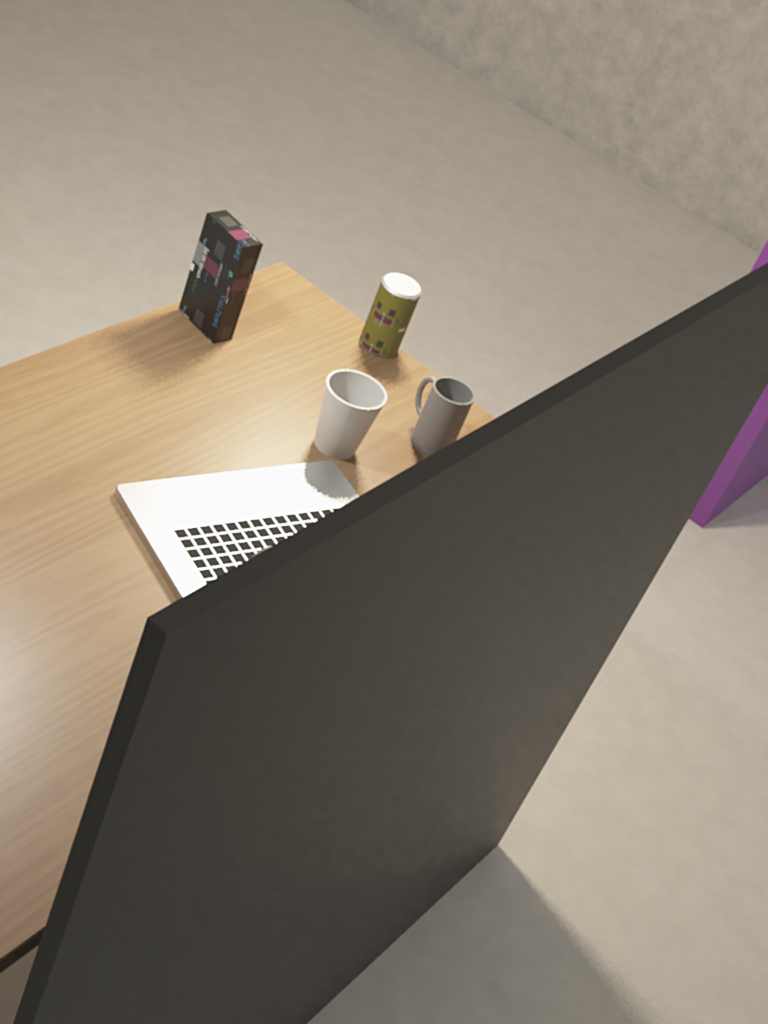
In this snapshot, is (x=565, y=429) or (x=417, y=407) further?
(x=417, y=407)

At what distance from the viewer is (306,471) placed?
230.4cm

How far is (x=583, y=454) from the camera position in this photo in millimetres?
1752

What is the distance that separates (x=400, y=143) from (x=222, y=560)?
3.108m

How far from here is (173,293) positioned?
394.1 centimetres

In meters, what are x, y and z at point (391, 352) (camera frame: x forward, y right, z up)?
(2.612, 0.012, 0.255)

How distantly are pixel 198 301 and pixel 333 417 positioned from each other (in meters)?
0.327

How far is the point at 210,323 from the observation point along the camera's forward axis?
248.1 centimetres

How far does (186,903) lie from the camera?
1609 mm

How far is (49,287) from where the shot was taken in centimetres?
379.1

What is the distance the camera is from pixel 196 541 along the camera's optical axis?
2.115 metres

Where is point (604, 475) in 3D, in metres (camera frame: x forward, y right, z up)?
(1.882, 0.254, 0.042)

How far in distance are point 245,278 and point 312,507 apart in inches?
15.88

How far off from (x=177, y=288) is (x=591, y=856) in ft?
5.774

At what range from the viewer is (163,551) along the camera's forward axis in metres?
2.081

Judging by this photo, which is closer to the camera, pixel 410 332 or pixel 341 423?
pixel 341 423

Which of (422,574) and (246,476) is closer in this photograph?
(422,574)

